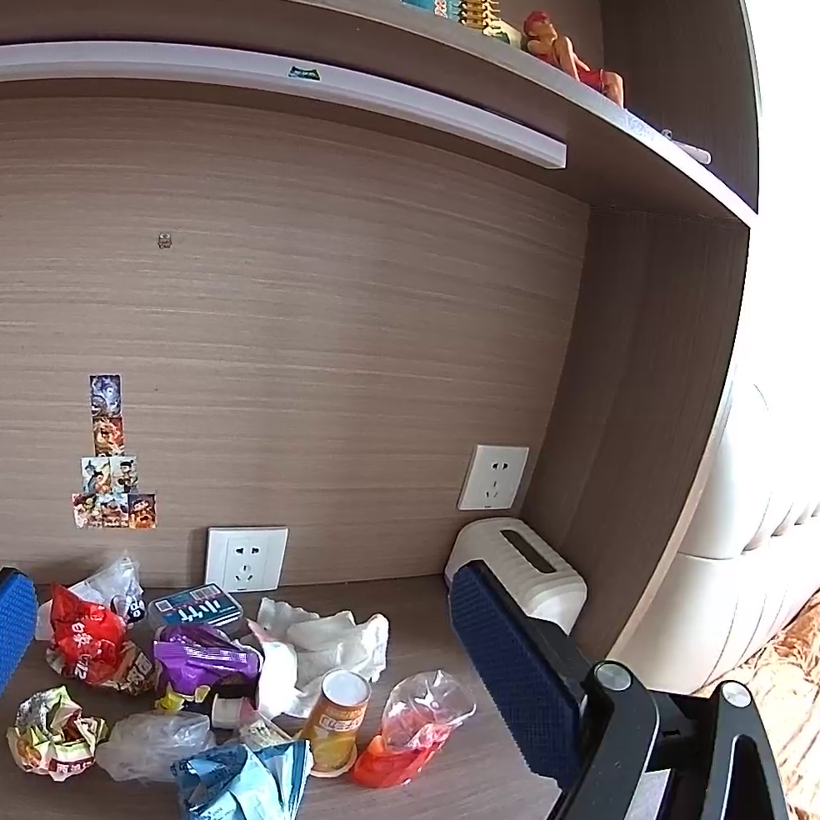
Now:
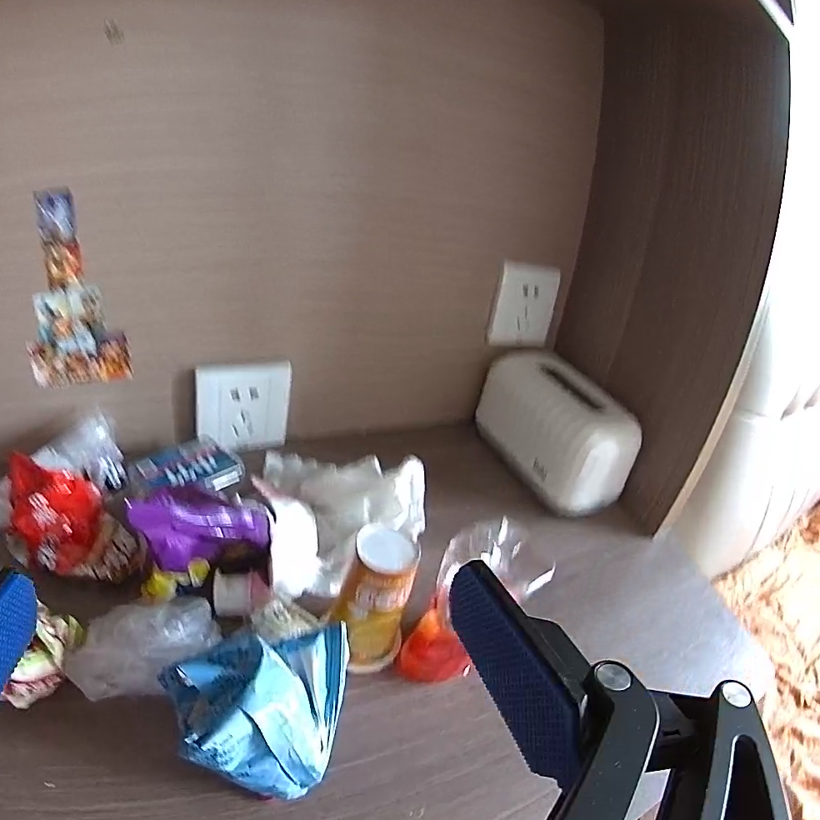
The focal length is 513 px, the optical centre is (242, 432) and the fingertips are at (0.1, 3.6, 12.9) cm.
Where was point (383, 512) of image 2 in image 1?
[350, 657]
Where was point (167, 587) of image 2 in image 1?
[177, 704]
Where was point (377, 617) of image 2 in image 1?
[336, 737]
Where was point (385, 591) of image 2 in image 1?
[342, 719]
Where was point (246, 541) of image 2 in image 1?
[240, 674]
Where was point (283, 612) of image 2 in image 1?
[264, 729]
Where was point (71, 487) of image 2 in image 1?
[102, 618]
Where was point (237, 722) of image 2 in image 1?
[225, 800]
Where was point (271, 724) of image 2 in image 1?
[249, 804]
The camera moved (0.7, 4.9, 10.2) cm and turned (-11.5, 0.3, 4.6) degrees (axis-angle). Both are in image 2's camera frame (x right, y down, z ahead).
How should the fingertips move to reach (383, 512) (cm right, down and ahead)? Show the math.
Same point in image 1: (350, 657)
Lens distortion: too large to triangulate
Estimated depth ≈ 37.6 cm
Right of the camera ≈ 10.7 cm
Down from the camera ≈ 6.0 cm
From the fingertips = (right, down, depth) - fingertips = (10.7, 6.0, 37.6) - (0.1, 3.6, 12.9) = (10.6, 2.4, 24.7) cm
Would closing now pinch that exact spot? no
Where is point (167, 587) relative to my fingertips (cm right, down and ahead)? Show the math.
Same point in image 1: (177, 704)
Lens distortion: too large to triangulate
Estimated depth ≈ 30.5 cm
Right of the camera ≈ -4.6 cm
Down from the camera ≈ 9.6 cm
From the fingertips = (right, down, depth) - fingertips = (-4.6, 9.6, 30.5) - (0.1, 3.6, 12.9) = (-4.7, 6.0, 17.6) cm
Would closing now pinch that exact spot? no
